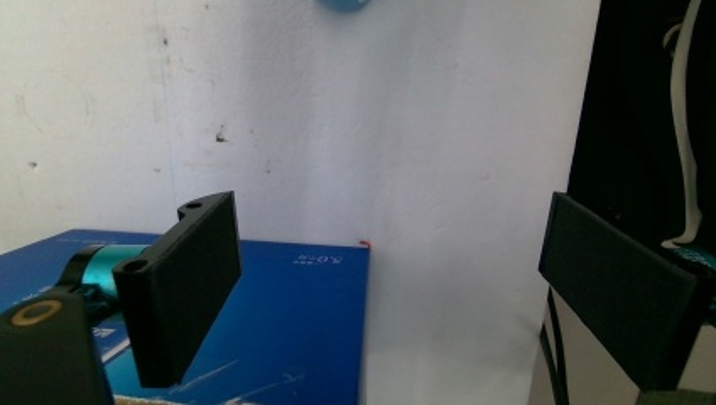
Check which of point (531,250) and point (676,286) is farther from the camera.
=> Point (531,250)
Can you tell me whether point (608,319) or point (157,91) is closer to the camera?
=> Point (608,319)
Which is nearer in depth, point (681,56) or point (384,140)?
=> Point (384,140)
